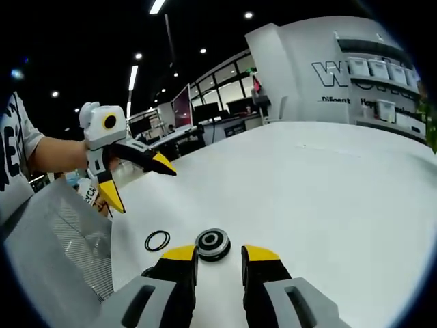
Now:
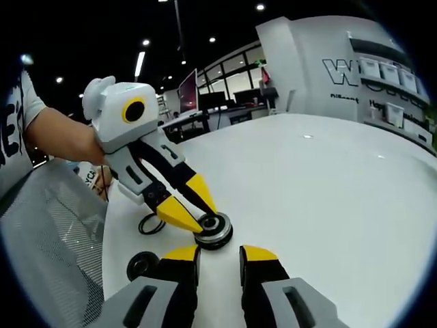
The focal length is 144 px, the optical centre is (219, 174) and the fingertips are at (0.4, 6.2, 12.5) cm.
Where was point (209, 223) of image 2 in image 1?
[209, 238]
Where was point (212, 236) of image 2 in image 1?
[211, 250]
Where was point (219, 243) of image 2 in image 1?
[218, 256]
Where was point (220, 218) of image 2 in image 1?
[218, 234]
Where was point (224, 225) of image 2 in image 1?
[222, 240]
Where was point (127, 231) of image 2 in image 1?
[134, 248]
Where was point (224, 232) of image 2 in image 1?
[222, 246]
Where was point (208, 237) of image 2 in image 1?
[208, 251]
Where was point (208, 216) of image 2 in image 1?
[208, 232]
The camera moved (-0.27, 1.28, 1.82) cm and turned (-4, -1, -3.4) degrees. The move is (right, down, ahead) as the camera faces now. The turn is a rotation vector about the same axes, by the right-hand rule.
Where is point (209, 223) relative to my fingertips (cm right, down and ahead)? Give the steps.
Match in image 1: (209, 238)
Lens distortion: small
Without the rotation = (209, 238) rotated by (4, 1, 3.4) degrees = (208, 226)
Parallax in y = 226 - 223 = 3 px, too small to triangulate
Depth by eye ≈ 14.5 cm
Right of the camera ≈ -1.0 cm
Down from the camera ≈ 5.1 cm
From the fingertips = (right, down, depth) - fingertips = (-1.0, 5.1, 14.5) - (0.4, 6.2, 12.5) = (-1.4, -1.1, 2.0) cm
Would closing now pinch that exact spot? no
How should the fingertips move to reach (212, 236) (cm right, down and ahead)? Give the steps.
Match in image 1: (211, 250)
Lens distortion: small
Without the rotation = (211, 250) rotated by (4, 1, 3.4) degrees = (210, 237)
Parallax in x = 210 - 212 = -2 px, too small to triangulate
Depth by eye ≈ 13.1 cm
Right of the camera ≈ -0.8 cm
Down from the camera ≈ 6.0 cm
From the fingertips = (right, down, depth) - fingertips = (-0.8, 6.0, 13.1) - (0.4, 6.2, 12.5) = (-1.2, -0.2, 0.6) cm
Would closing now pinch that exact spot? maybe
